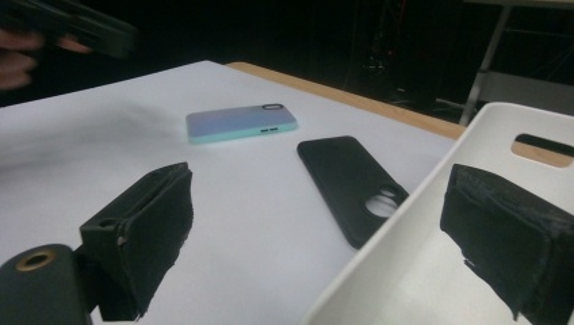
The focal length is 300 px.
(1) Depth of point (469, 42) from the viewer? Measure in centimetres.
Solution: The camera is 158.4 cm from point (469, 42).
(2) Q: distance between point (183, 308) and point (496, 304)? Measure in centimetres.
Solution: Looks like 21.0 cm.
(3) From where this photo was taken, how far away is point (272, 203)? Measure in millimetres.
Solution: It's 280 mm away.
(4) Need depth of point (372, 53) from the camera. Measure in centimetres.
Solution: I'd estimate 183.3 cm.
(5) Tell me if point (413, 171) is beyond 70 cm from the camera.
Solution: no
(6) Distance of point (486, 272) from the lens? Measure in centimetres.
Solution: Close to 7.3 cm.
